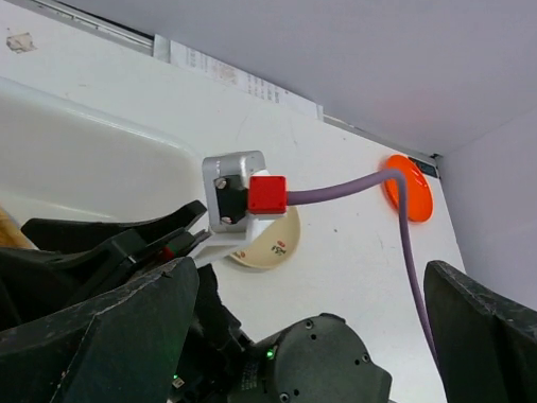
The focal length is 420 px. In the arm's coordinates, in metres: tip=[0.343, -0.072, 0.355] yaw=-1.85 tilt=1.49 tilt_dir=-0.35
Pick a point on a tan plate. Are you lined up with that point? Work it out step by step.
Tan plate: at (271, 249)
Going straight down, the gripper lands at: (65, 395)
Gap right in the image ≈ 0.191 m
Gap up in the image ≈ 0.212 m
Image right, in the arm's axes = (cos(yaw), sin(yaw)) = (cos(-1.85), sin(-1.85)) = (-0.276, -0.961)
Image up, in the arm's axes = (-sin(yaw), cos(yaw)) = (0.961, -0.276)
Move = gap right × image right + gap up × image up = 0.191 × (-0.276, -0.961) + 0.212 × (0.961, -0.276) = (0.151, -0.242) m
Goal = tip + move = (0.343, -0.072) + (0.151, -0.242) = (0.494, -0.314) m
Length of the move = √(0.151² + (-0.242)²) = 0.285 m
Lined up (within 0.02 m)? 0.285 ≥ 0.02, so no
